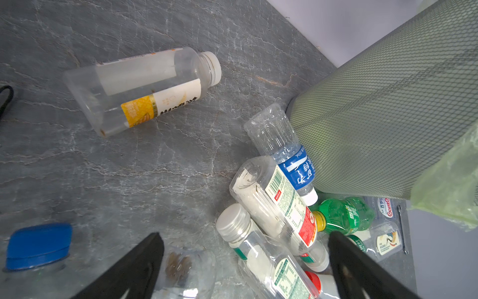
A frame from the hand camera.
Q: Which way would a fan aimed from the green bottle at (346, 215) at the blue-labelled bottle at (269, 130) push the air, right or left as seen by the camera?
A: left
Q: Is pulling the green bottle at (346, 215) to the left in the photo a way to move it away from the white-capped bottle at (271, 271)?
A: no
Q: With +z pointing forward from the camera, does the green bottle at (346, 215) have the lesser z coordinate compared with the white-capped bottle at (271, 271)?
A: no
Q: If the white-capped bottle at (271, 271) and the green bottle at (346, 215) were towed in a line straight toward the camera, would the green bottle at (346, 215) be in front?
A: no
